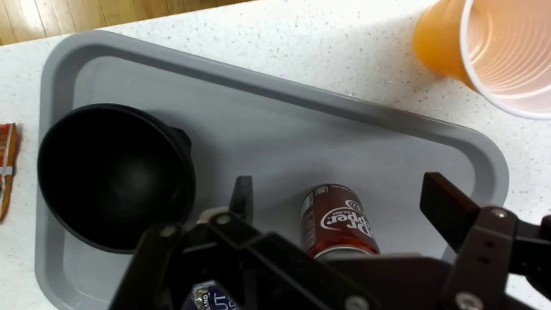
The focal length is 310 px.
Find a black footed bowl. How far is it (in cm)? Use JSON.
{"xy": [116, 181], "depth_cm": 28.7}
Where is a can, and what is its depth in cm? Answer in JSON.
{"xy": [338, 219], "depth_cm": 22.6}
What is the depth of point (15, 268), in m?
0.351
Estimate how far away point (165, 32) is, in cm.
26.9
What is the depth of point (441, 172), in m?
0.283
